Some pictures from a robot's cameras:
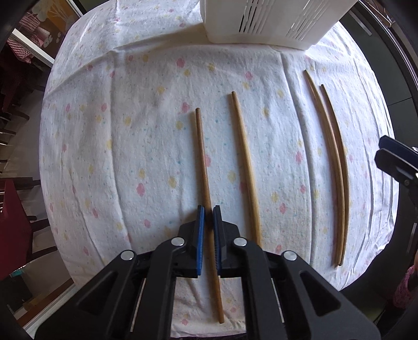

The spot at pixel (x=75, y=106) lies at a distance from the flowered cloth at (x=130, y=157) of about 10.5 cm.
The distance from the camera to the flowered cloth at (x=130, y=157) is 13.0 cm.
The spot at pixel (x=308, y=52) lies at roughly 13.1 cm from the camera.
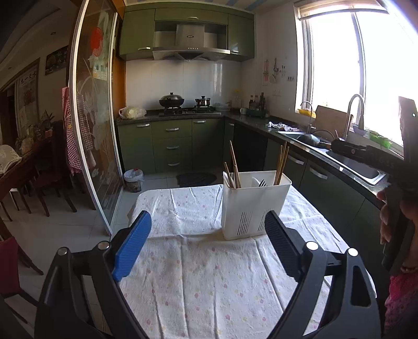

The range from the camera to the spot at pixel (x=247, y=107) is 222.7 cm.
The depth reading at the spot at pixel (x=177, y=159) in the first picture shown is 13.1 cm.
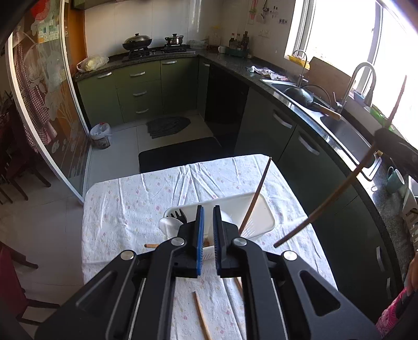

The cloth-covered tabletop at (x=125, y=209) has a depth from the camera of 36.1 cm.
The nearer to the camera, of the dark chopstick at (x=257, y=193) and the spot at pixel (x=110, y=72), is the dark chopstick at (x=257, y=193).
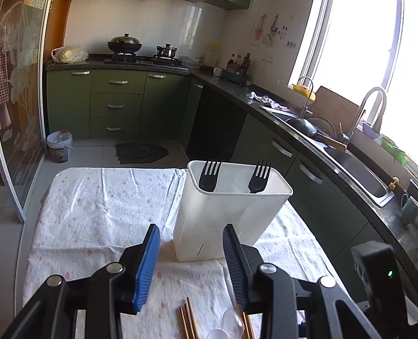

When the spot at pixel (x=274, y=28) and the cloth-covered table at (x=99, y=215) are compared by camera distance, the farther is the spot at pixel (x=274, y=28).
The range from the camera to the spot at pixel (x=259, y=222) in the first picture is 13.0 cm.
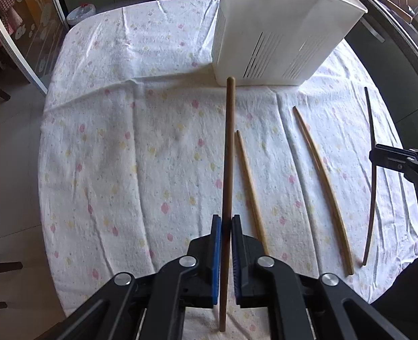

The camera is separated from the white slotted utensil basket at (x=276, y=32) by 16.1 cm.
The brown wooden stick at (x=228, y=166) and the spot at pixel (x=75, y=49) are 33.7 cm apart.
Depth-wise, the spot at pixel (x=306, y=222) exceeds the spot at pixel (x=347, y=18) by 8.6 cm.
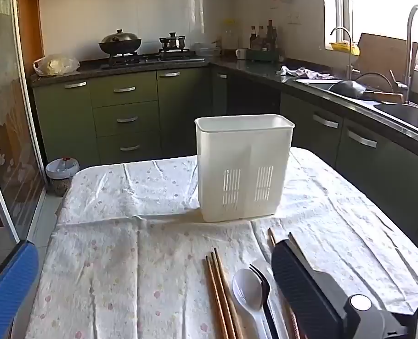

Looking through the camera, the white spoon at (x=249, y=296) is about 32.5 cm away.
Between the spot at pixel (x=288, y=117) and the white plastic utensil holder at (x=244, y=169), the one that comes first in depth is the white plastic utensil holder at (x=244, y=169).
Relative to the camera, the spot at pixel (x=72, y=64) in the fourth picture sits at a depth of 121.6 cm.
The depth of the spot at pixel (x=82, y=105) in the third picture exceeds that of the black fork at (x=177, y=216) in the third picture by 100.1 cm.
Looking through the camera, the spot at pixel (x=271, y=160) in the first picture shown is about 13.3 cm away.
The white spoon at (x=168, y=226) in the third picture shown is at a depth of 19.5 cm.
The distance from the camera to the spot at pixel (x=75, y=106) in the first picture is 12.7 cm.
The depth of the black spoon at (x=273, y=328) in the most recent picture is 28.4 cm.
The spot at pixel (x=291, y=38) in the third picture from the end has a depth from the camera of 135.5 cm.
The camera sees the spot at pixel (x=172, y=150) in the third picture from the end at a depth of 204.5 cm.
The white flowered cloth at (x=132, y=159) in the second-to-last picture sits 21.6 cm from the camera.
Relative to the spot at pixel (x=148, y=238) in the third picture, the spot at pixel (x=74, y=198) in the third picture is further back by 75.4 cm.
